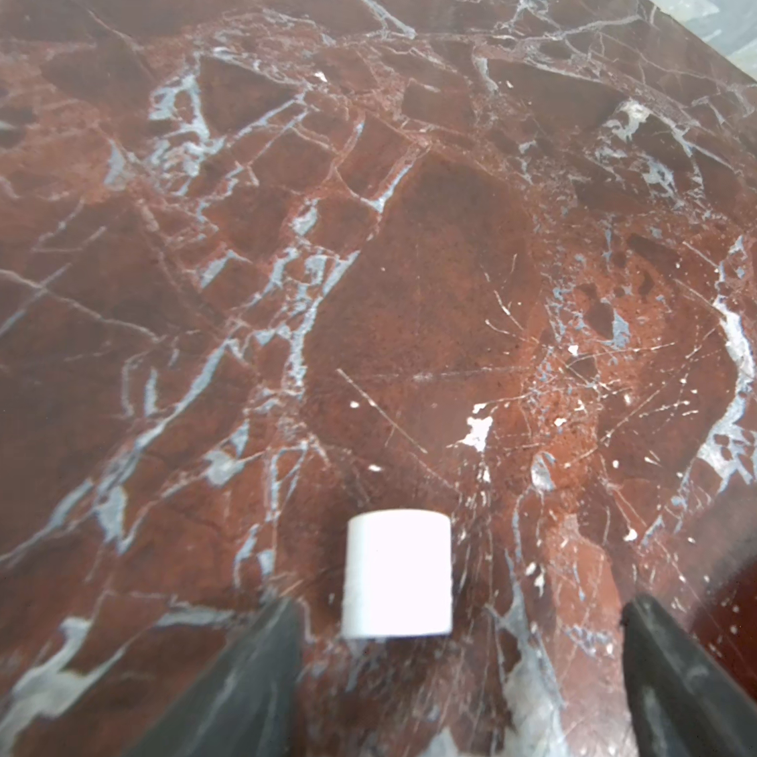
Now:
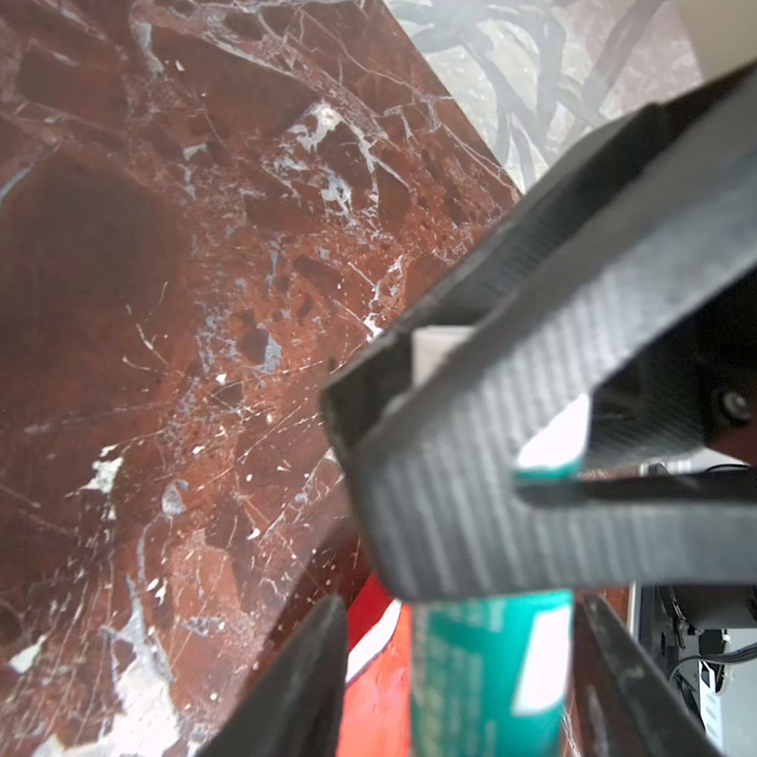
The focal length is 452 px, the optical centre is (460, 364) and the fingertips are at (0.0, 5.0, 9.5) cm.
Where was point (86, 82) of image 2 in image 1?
[445, 102]
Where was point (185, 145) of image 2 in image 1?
[520, 142]
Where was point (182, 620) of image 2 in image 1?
[565, 625]
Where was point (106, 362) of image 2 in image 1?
[473, 322]
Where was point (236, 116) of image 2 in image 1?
[558, 117]
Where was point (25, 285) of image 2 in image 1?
[411, 253]
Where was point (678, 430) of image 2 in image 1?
out of view
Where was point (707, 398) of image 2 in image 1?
out of view
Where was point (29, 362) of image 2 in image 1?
[415, 316]
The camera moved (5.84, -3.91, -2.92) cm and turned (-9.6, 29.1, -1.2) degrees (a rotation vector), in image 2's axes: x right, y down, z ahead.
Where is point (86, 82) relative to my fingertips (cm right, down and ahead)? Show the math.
Match in image 1: (445, 102)
Lens distortion: small
Without the rotation = (445, 102) rotated by (9.6, -29.1, 1.2) degrees = (175, -77)
Disparity in y = -77 - 82 = -159 px
Pixels from centre = -77 - 364 = -441 px
Depth = (focal length * move down - pixels from centre * move ahead) / disparity = (452 * (-3.91) - (-441) * (-2.92)) / (-159) = (-1767.32 - 1287.72) / (-159) = -3055.04 / (-159) = 19.2 cm
Right of the camera ≈ -16.0 cm
Down from the camera ≈ -11.3 cm
From the fingertips = (right, down, depth) - fingertips = (-16.0, -11.3, 19.2) - (0.0, 5.0, 9.5) = (-16.0, -16.3, 9.7) cm
Between the fingers? no
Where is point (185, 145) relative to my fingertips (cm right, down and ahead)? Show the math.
Match in image 1: (520, 142)
Lens distortion: small
Without the rotation = (520, 142) rotated by (9.6, -29.1, 1.2) degrees = (281, 17)
Disparity in y = 17 - 145 = -128 px
Pixels from centre = 17 - 364 = -347 px
Depth = (focal length * move down - pixels from centre * move ahead) / disparity = (452 * (-3.91) - (-347) * (-2.92)) / (-128) = (-1767.32 - 1013.24) / (-128) = -2780.56 / (-128) = 21.7 cm
Right of the camera ≈ -13.3 cm
Down from the camera ≈ -9.9 cm
From the fingertips = (right, down, depth) - fingertips = (-13.3, -9.9, 21.7) - (0.0, 5.0, 9.5) = (-13.3, -14.9, 12.2) cm
Between the fingers? no
